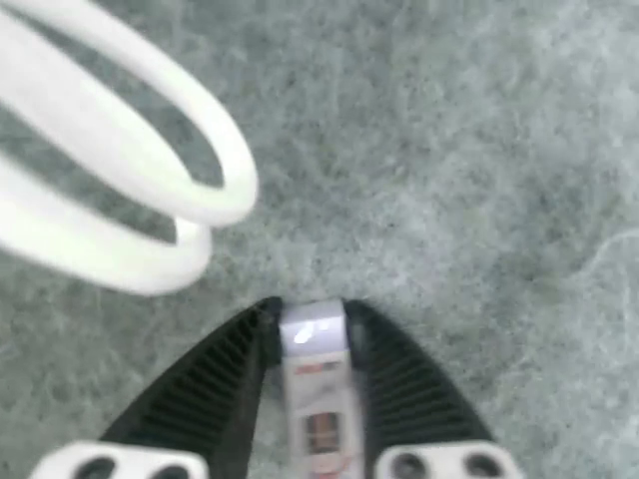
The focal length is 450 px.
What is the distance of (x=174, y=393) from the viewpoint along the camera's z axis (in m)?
0.090

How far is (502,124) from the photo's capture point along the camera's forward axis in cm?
12.7

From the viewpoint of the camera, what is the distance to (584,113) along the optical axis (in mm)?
131

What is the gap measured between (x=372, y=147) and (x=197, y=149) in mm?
46

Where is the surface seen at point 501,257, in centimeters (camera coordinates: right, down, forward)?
(4.9, 0.5, 12.8)

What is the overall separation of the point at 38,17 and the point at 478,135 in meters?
0.117

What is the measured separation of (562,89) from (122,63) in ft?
0.395

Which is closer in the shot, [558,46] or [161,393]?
[161,393]

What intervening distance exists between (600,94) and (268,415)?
0.131 metres

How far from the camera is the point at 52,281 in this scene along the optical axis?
4.53 inches

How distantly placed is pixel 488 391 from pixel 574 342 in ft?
0.097

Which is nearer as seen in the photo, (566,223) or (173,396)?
(173,396)

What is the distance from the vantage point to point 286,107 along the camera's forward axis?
11.9 centimetres

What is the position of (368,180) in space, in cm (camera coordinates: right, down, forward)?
(1.1, -1.6, 12.2)

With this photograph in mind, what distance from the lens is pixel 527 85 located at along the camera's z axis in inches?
5.06

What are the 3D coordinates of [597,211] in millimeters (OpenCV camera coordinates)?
(79, -8, 133)

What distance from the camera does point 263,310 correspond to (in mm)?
112

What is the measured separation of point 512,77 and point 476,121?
1.7 cm

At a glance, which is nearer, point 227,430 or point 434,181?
point 227,430

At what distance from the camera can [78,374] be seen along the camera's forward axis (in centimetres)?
11.7

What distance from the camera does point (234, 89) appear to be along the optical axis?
117 mm
